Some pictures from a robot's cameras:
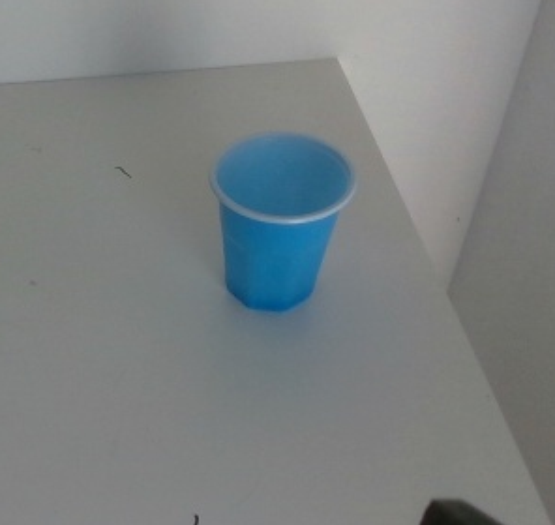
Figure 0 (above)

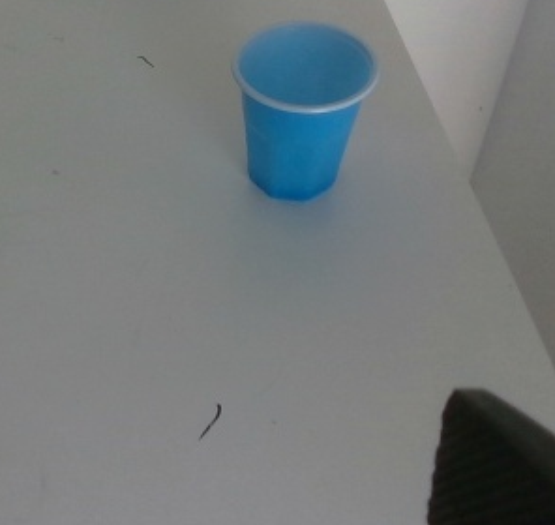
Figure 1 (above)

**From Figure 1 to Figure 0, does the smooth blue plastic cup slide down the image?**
yes

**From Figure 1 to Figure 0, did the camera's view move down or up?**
up

